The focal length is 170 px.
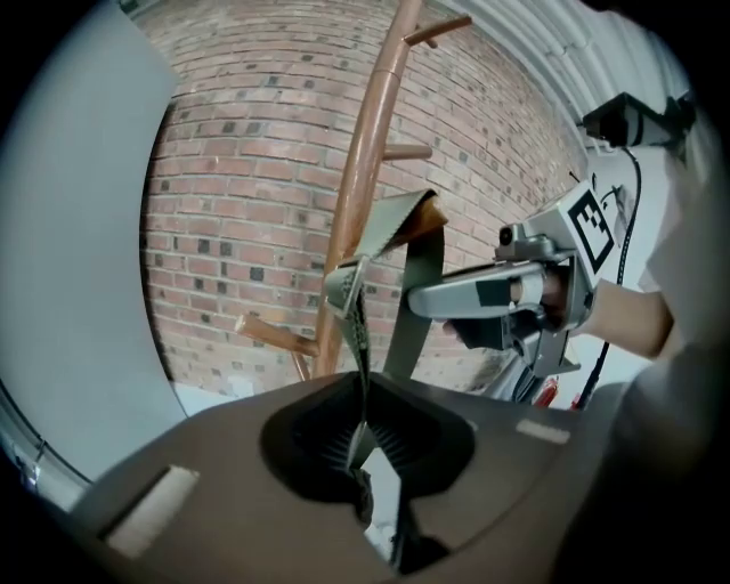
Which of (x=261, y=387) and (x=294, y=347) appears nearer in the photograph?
(x=294, y=347)

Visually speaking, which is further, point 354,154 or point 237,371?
point 237,371

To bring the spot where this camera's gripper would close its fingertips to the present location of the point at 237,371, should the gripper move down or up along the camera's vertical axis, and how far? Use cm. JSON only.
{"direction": "down", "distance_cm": 26.2}

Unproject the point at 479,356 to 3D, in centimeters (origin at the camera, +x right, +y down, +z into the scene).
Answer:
(61.6, 35.5, 78.7)

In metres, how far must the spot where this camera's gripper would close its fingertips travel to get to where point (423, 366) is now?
0.71

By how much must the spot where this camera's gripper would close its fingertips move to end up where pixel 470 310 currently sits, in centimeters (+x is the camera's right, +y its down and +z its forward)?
(6.7, -3.9, 0.1)

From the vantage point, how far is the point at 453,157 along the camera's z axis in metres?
0.45

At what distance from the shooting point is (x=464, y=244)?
1.853ft

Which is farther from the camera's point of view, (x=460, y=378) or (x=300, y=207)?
(x=460, y=378)

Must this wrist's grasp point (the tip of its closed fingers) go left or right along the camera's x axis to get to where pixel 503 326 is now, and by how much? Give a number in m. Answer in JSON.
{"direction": "right", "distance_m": 0.131}

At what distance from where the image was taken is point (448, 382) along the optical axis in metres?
0.80

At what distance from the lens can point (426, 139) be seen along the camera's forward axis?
1.375ft

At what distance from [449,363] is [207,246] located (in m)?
1.05

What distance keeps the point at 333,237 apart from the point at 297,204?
0.36 metres

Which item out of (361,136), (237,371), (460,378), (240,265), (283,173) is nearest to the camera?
(361,136)

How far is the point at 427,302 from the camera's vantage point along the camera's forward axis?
125 mm

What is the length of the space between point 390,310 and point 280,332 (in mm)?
483

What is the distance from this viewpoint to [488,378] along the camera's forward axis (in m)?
0.90

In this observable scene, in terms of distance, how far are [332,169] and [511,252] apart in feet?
1.51

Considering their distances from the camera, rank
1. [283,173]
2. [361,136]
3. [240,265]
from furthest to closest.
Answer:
[240,265] → [283,173] → [361,136]

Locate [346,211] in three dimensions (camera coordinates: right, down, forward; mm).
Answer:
(-16, -68, 140)

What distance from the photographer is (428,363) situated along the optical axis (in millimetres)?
706

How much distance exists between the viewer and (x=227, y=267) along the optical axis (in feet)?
1.39

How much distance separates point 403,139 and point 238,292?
2.219 feet

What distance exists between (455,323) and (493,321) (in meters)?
0.04

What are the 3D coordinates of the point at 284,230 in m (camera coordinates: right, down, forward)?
(-0.219, -0.163, 0.433)

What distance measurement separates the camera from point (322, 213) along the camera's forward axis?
1.444 ft
